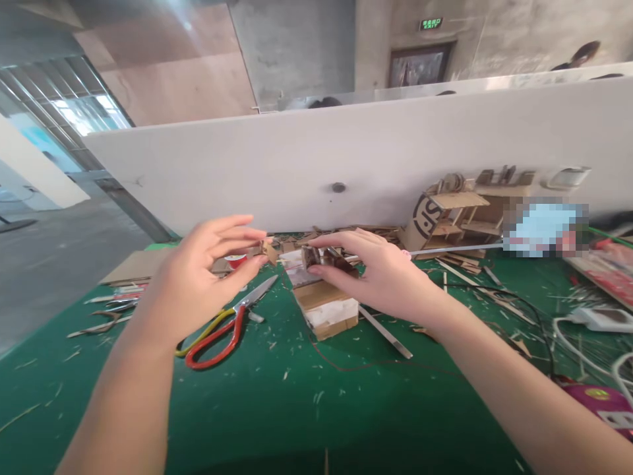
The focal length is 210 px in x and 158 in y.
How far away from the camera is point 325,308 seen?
0.271m

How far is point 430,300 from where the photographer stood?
0.543ft

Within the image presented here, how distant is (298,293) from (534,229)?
0.614 meters

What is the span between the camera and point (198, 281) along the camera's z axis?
0.155m

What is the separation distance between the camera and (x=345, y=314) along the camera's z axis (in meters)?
0.306

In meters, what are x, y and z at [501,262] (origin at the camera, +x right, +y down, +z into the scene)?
(0.420, 0.076, 0.467)

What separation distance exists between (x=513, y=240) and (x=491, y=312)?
0.834ft

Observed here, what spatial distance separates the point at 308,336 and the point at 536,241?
59.4 centimetres

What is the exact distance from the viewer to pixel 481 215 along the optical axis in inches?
18.82

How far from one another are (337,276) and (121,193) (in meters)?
0.678

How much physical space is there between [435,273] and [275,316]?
14.17 inches

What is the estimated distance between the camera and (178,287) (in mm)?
147

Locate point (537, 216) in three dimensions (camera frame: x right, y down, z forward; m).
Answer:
(0.529, -0.067, 0.491)

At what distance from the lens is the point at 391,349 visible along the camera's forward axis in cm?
32.0

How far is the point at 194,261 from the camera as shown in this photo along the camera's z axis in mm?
151

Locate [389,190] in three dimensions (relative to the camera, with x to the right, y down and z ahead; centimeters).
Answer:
(17.7, -15.2, 50.1)

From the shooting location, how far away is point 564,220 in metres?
0.501

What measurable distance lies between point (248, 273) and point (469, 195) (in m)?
0.425
